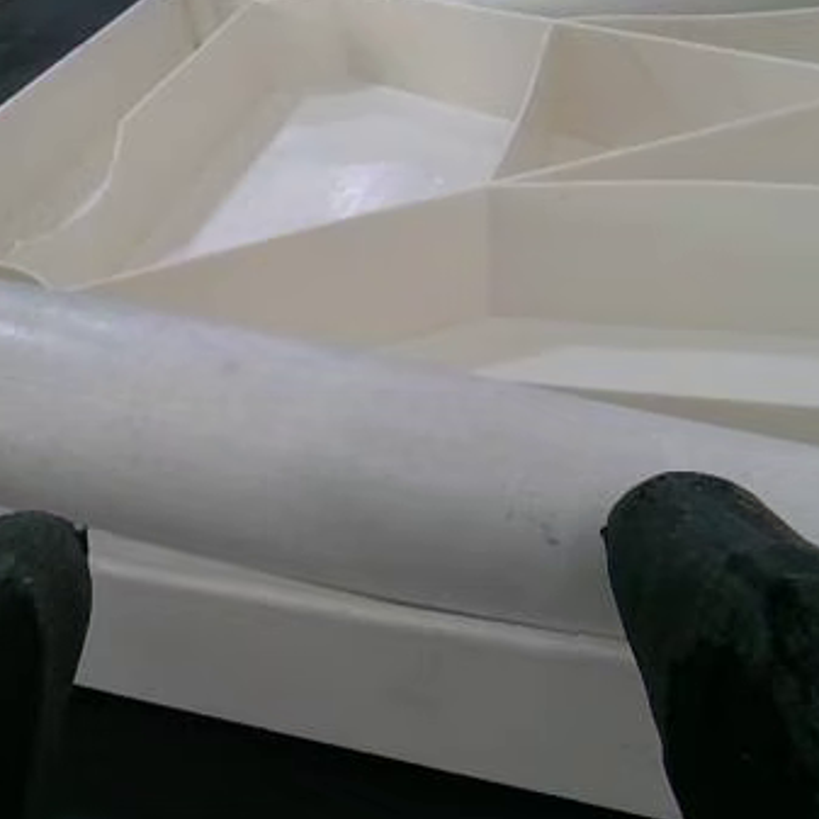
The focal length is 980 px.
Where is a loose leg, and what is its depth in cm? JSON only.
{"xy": [217, 433], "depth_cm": 12.9}
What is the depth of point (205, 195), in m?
0.296
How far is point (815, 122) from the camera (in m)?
0.217
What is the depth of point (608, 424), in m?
0.117
